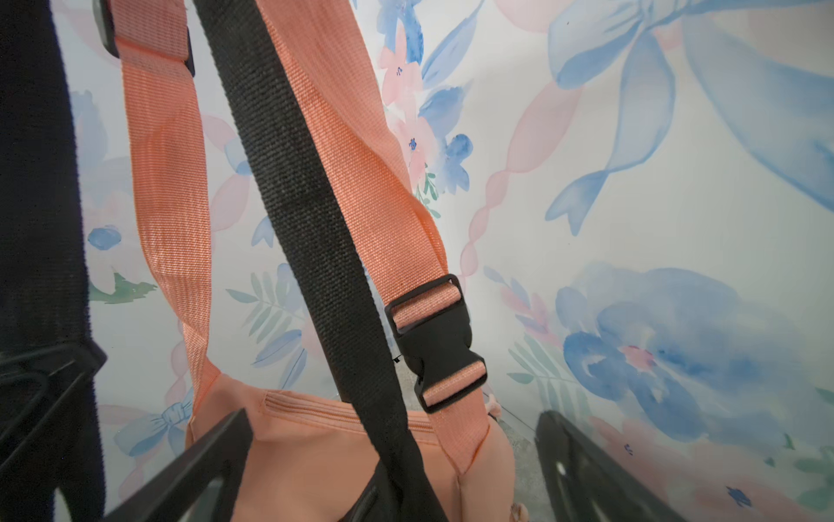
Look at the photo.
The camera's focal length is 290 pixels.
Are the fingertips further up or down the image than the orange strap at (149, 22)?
The fingertips are further down in the image.
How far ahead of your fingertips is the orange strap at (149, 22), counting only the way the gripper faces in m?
Along the gripper's pointing direction, the orange strap at (149, 22) lies ahead of the fingertips by 0.112 m.
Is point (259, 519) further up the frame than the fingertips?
No.
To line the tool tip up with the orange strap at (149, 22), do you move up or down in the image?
In the camera picture, the vertical way to aim at the orange strap at (149, 22) is up.
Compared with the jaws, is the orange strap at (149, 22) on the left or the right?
With the gripper as reference, the orange strap at (149, 22) sits to the left.
